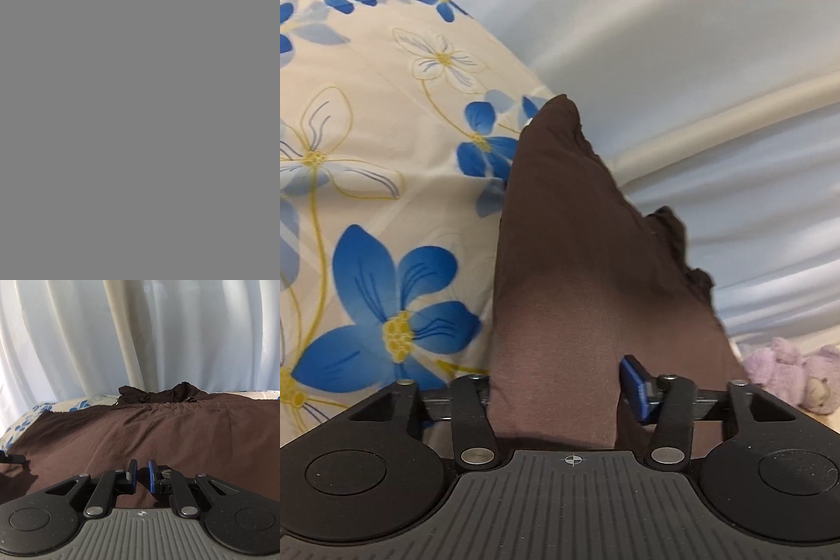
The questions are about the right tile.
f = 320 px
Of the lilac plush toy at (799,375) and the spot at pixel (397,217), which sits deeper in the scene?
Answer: The lilac plush toy at (799,375), by depth.
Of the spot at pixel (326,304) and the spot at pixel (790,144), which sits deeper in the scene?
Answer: The spot at pixel (790,144), by depth.
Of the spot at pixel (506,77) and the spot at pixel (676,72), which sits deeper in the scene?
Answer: The spot at pixel (676,72), by depth.
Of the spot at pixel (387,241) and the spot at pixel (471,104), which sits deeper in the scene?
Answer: The spot at pixel (471,104), by depth.
